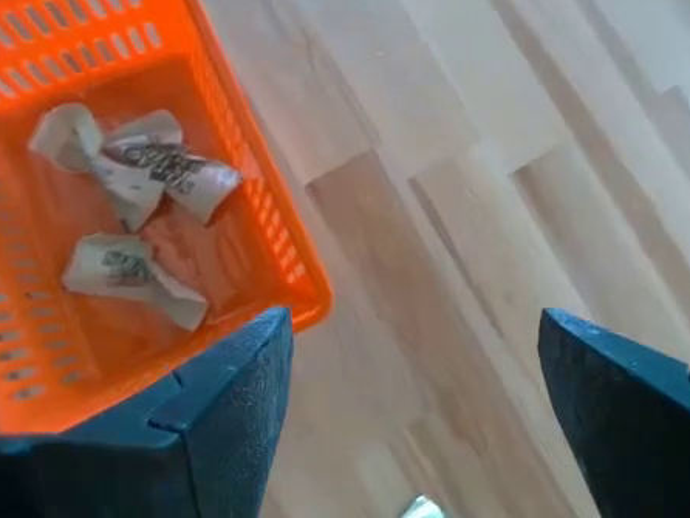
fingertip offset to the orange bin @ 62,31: 0.132 m left, 0.065 m up, 0.115 m forward.
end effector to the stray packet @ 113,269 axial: 0.096 m.
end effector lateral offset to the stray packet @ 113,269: 0.120 m left.
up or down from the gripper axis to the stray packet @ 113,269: Down.
